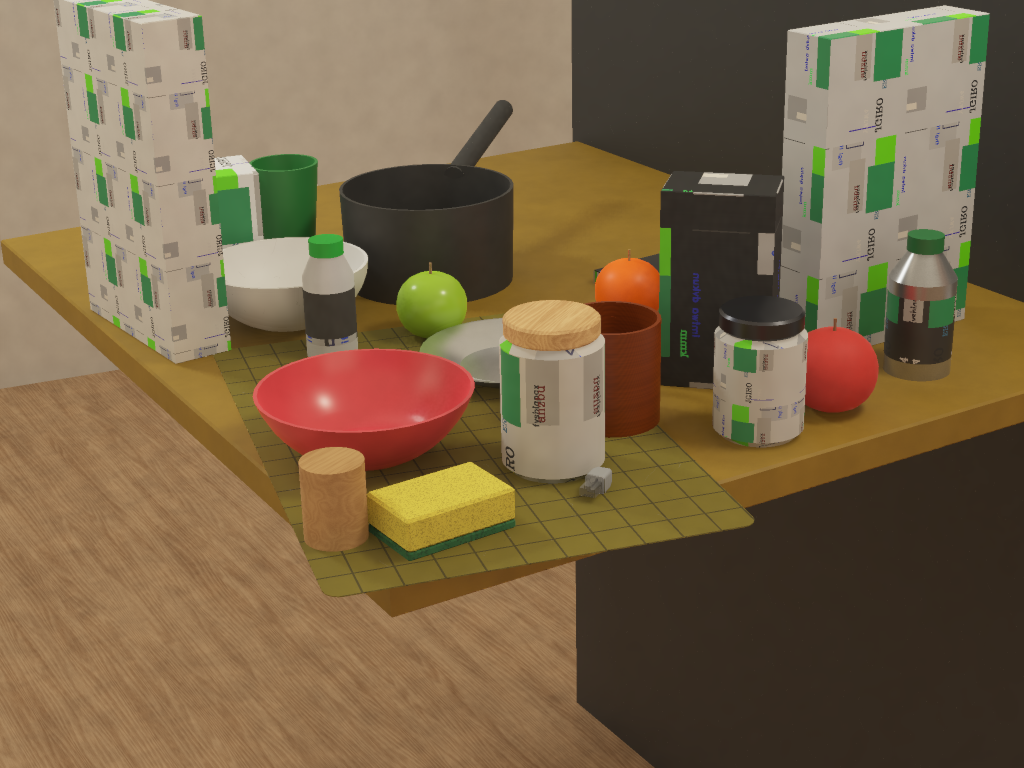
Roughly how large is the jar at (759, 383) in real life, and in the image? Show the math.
Real span ≈ 11.5 cm
Endpoints: (758, 446), (762, 296)
Span in the image = √((762 − 758)² + (446 − 296)²) = 150 px
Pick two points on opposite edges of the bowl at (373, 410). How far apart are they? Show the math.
Real span ≈ 16.0 cm
Endpoints: (258, 410), (464, 410)
Span in the image = 464 − 258 = 206 px
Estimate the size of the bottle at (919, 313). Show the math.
Real span ≈ 12.6 cm
Endpoints: (915, 380), (926, 229)
Span in the image = √((926 − 915)² + (380 − 229)²) = 151 px
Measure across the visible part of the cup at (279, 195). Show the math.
Real span ≈ 5.5 cm
Endpoints: (260, 197), (316, 194)
Span in the image = √((316 − 260)² + (197 − 194)²) = 56 px
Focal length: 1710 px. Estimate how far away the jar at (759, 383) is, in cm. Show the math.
Distance from the camera = focal length × real span ÷ span in the image = 1710 × 11.5 ÷ 150 = 131.1 cm
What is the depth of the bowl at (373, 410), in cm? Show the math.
Distance from the camera = focal length × real span ÷ span in the image = 1710 × 16.0 ÷ 206 = 132.8 cm
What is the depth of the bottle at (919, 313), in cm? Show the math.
Distance from the camera = focal length × real span ÷ span in the image = 1710 × 12.6 ÷ 151 = 142.7 cm
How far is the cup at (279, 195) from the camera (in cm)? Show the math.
Distance from the camera = focal length × real span ÷ span in the image = 1710 × 5.5 ÷ 56 = 167.9 cm
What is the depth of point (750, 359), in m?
1.27
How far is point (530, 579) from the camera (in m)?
2.89
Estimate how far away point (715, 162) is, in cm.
196.1
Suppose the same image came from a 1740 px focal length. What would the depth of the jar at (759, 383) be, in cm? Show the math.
Distance from the camera = focal length × real span ÷ span in the image = 1740 × 11.5 ÷ 150 = 133.4 cm
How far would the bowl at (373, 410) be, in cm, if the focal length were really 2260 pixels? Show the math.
Distance from the camera = focal length × real span ÷ span in the image = 2260 × 16.0 ÷ 206 = 175.5 cm
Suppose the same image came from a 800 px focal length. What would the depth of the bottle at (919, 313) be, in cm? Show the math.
Distance from the camera = focal length × real span ÷ span in the image = 800 × 12.6 ÷ 151 = 66.8 cm
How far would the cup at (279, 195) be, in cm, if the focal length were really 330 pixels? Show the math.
Distance from the camera = focal length × real span ÷ span in the image = 330 × 5.5 ÷ 56 = 32.4 cm
